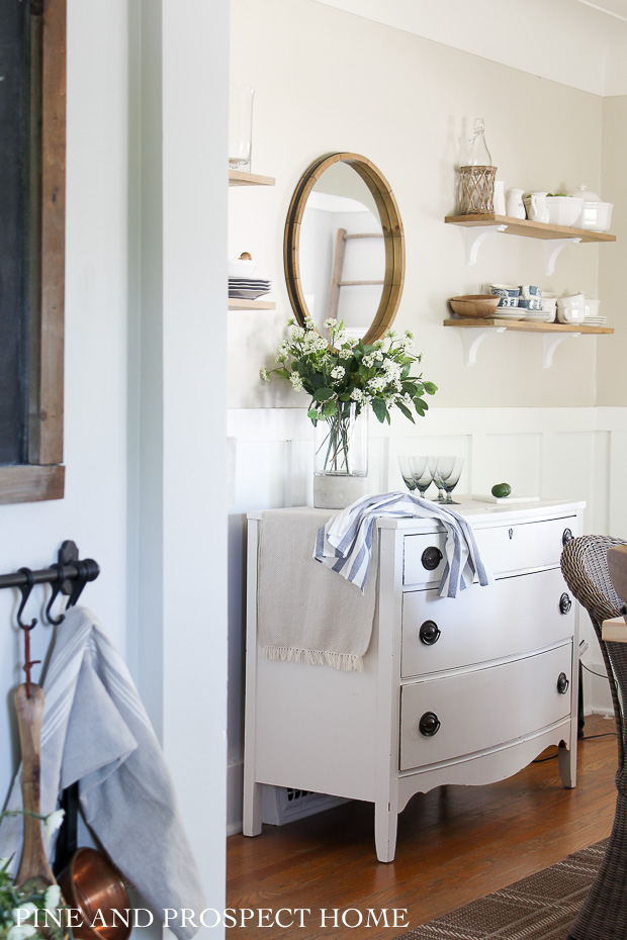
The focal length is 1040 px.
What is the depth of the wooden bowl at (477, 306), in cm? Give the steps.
Opposite edges: (448, 303), (498, 303)
Real size ≈ 17.7 cm
Size in the image = 498 - 448 = 50 px
Distance = focal length * real size / size in the image = 1040 * 17.7 / 50 = 368.2 cm
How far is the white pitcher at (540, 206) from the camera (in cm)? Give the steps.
Opposite edges: (539, 192), (539, 222)
Real size ≈ 11.5 cm
Size in the image = 222 - 192 = 30 px
Distance = focal length * real size / size in the image = 1040 * 11.5 / 30 = 398.7 cm
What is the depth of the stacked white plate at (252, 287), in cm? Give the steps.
Opposite edges: (227, 287), (270, 289)
Real size ≈ 11.6 cm
Size in the image = sqrt((270 - 227)^2 + (289 - 287)^2) = 43 px
Distance = focal length * real size / size in the image = 1040 * 11.6 / 43 = 280.6 cm
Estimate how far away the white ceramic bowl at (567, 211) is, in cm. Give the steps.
Opposite edges: (546, 204), (583, 204)
Real size ≈ 14.3 cm
Size in the image = 583 - 546 = 37 px
Distance = focal length * real size / size in the image = 1040 * 14.3 / 37 = 401.9 cm
